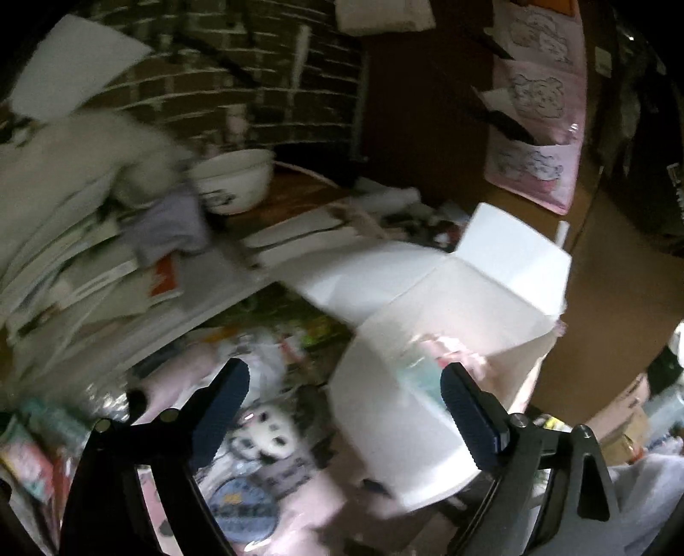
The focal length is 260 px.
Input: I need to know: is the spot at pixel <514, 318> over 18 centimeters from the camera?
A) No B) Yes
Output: B)
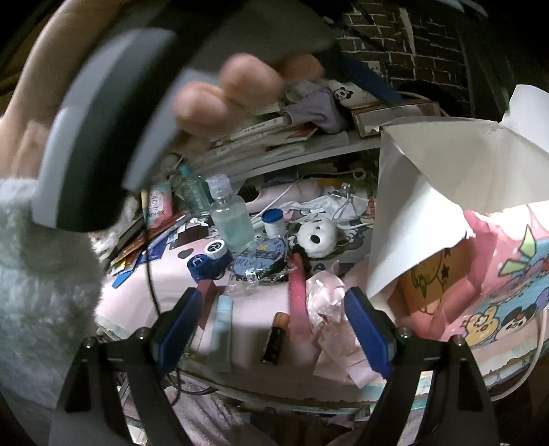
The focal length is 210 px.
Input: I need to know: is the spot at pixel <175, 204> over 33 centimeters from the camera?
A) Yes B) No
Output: A)
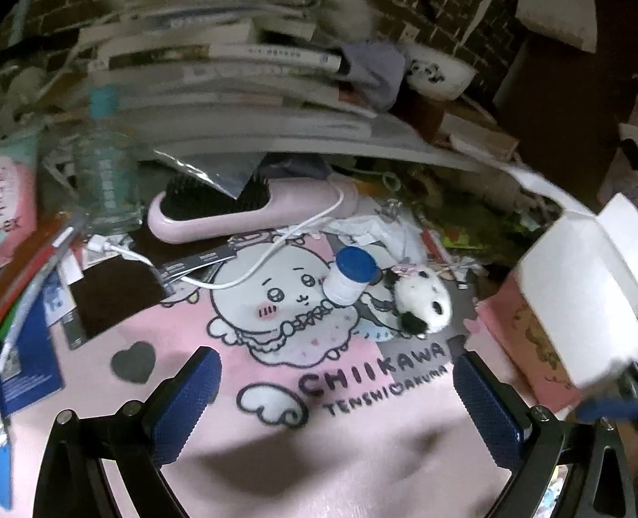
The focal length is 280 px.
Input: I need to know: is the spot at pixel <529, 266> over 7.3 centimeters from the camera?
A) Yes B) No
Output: A)
